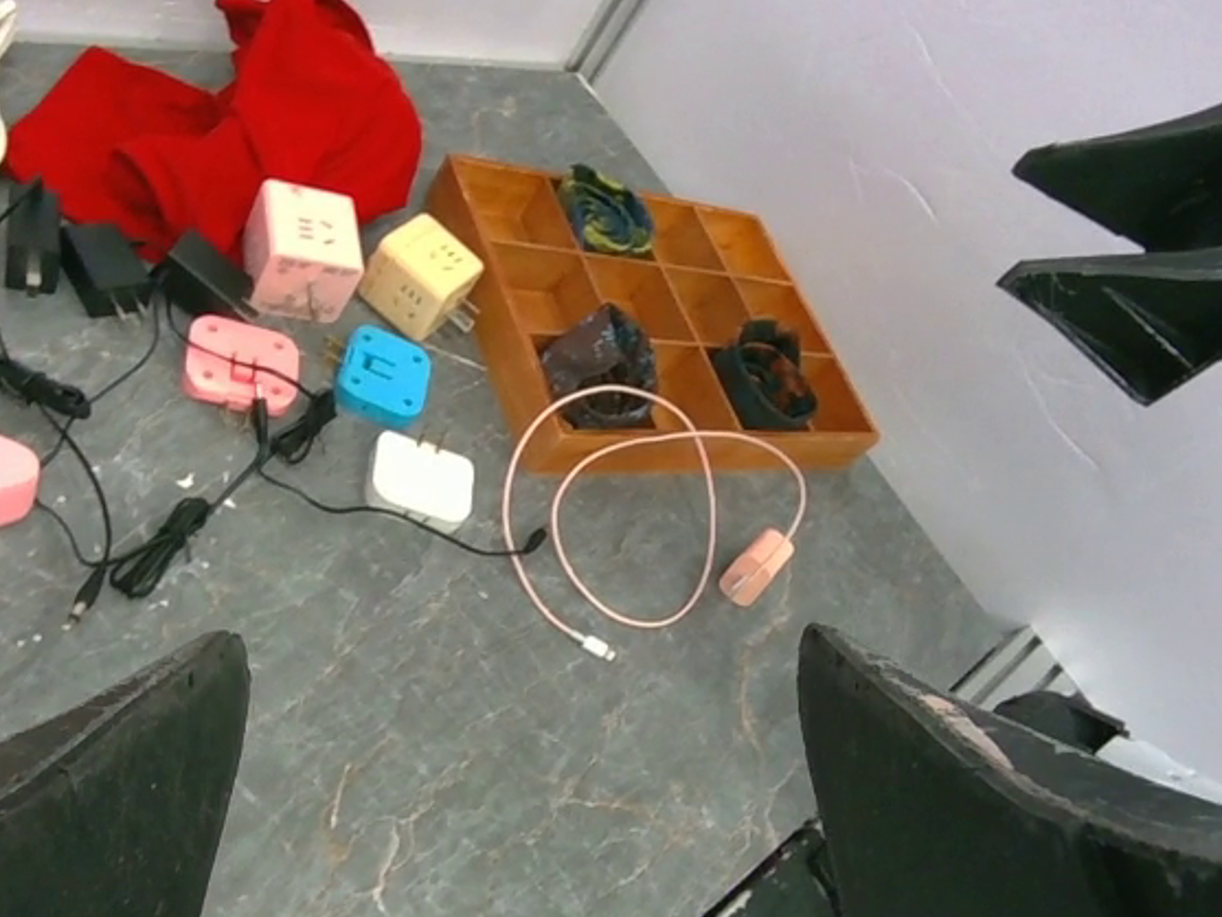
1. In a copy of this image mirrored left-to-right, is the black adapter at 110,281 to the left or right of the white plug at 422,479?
Right
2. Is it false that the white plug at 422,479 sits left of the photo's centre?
No
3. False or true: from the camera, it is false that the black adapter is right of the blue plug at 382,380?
True
